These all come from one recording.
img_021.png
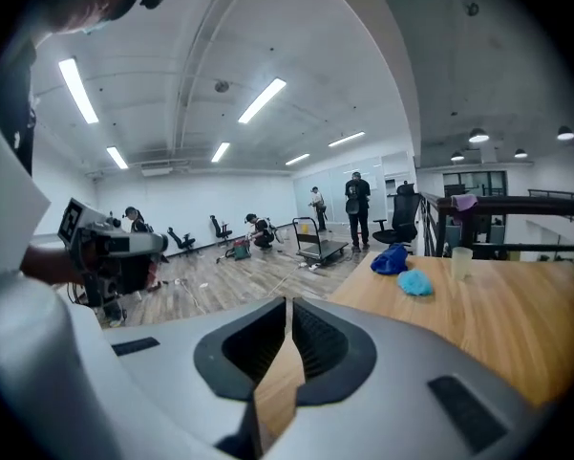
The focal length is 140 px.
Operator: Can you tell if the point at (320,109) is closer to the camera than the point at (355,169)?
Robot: yes
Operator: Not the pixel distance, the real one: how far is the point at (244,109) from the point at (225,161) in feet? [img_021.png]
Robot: The distance from the point at (244,109) to the point at (225,161) is 8.4 ft.
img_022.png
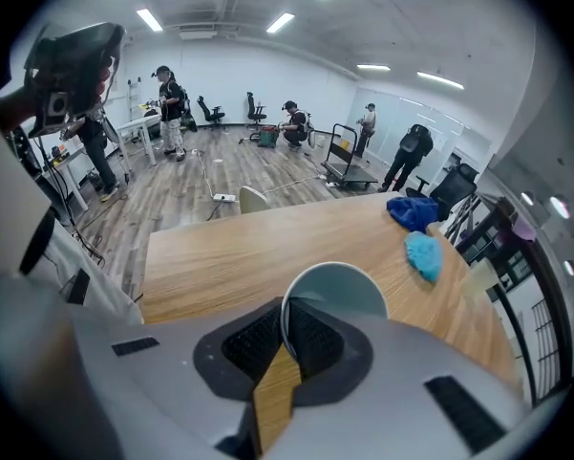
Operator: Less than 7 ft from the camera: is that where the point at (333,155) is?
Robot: no
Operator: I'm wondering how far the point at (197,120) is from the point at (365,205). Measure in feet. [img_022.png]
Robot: The direct distance between the point at (365,205) and the point at (197,120) works out to 19.6 ft.
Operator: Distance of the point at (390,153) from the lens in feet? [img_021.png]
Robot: The camera depth at the point at (390,153) is 13.1 ft.
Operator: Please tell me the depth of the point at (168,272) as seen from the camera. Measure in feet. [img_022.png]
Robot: From where the picture was taken, the point at (168,272) is about 0.6 ft away.
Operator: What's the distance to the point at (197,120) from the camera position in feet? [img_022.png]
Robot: The range from the camera to the point at (197,120) is 12.2 ft.
